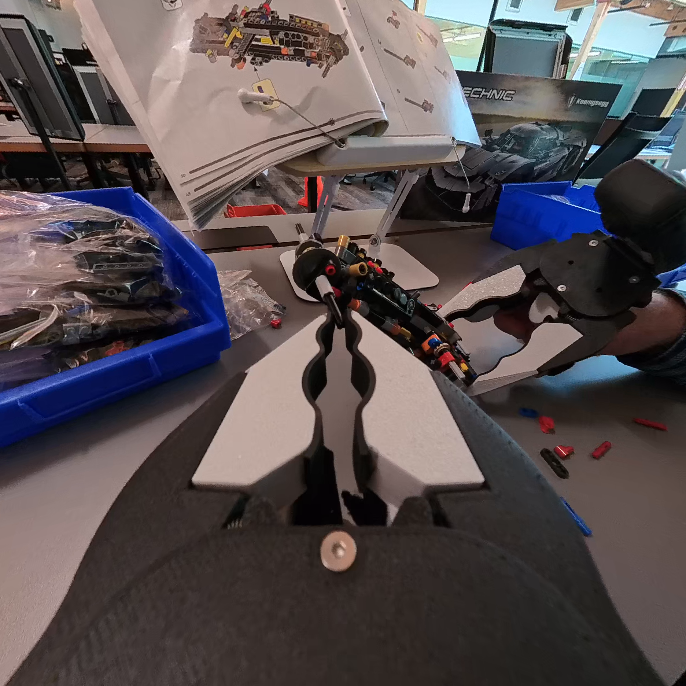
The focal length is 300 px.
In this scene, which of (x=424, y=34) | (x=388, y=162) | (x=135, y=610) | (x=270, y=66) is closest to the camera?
(x=135, y=610)

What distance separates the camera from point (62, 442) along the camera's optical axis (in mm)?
220

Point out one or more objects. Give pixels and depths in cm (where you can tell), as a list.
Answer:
- black disc [312, 265]: 15.8 cm
- long black Lego chassis [388, 303]: 18.2 cm
- black axle [333, 308]
- instruction booklet [255, 89]: 26.2 cm
- grey table [103, 508]

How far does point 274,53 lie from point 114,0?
125mm

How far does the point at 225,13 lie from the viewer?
0.839ft

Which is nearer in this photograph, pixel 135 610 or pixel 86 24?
pixel 135 610

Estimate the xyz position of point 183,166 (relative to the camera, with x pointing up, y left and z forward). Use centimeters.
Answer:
(15.5, 14.1, 26.0)

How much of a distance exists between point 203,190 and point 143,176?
14.627ft

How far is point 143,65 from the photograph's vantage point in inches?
9.85

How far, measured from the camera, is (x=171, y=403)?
0.255 meters

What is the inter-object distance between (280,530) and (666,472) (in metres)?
0.335

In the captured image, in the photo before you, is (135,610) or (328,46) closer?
(135,610)

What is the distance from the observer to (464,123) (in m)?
0.442

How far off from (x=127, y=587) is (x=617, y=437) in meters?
0.352

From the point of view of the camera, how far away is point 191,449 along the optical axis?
0.070 m

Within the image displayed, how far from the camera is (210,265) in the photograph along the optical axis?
23.9cm

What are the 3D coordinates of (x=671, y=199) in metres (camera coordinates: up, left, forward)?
(0.072, -0.165, 0.151)

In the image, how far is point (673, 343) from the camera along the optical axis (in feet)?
0.863
